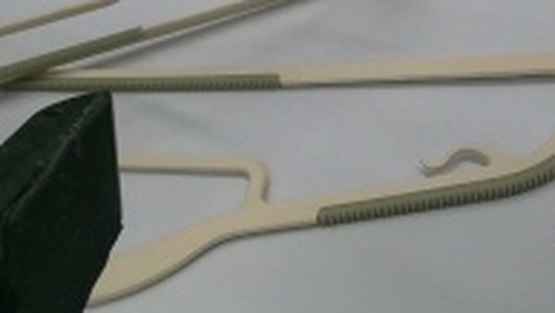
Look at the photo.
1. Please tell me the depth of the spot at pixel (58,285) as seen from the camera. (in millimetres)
83
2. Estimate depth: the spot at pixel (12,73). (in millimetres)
311
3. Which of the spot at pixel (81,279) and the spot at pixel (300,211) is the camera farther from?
spot at pixel (300,211)
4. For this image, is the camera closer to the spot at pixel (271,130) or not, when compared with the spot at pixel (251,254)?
No
